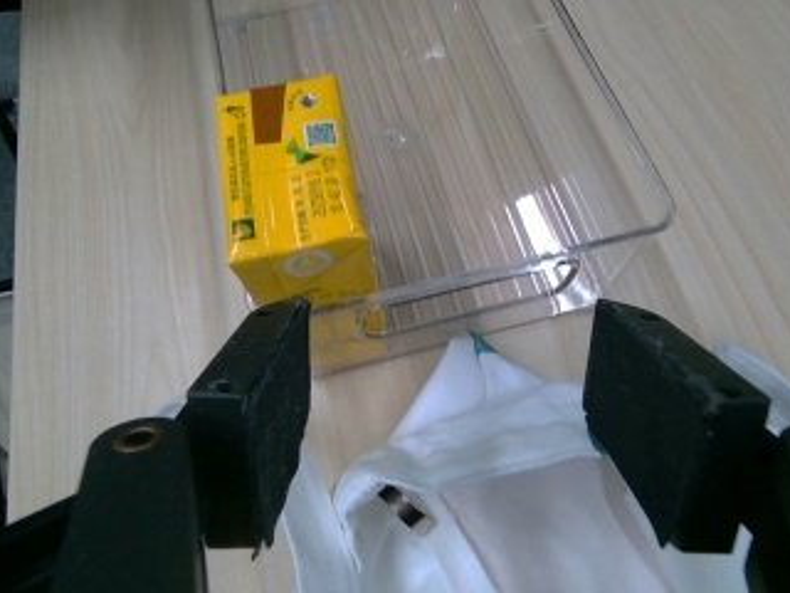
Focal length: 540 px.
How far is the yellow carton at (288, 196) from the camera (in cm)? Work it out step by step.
True size ≈ 3.8 cm
Edge pixels: (224, 210), (353, 184)
Size in pixels = sqrt((353 - 224)^2 + (210 - 184)^2) = 132 px
Depth = focal length * true size / size in pixels = 540 * 3.8 / 132 = 15.5 cm
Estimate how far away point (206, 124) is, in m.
0.317
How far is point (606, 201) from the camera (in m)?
0.283
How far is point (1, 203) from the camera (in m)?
1.097
